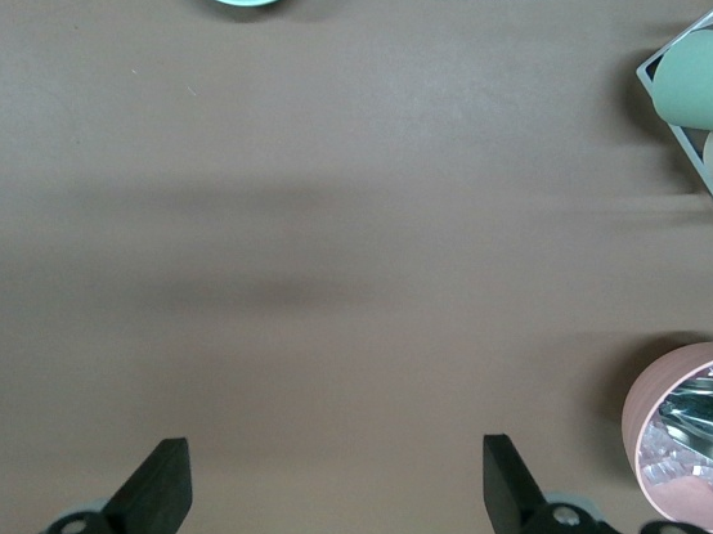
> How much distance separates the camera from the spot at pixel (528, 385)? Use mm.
553 millimetres
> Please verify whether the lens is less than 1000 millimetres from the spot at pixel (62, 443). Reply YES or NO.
YES
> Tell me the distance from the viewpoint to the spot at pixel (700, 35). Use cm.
39.5 centimetres
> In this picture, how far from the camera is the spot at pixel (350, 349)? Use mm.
545 millimetres
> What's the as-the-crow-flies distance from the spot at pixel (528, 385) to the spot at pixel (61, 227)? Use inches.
20.8 inches
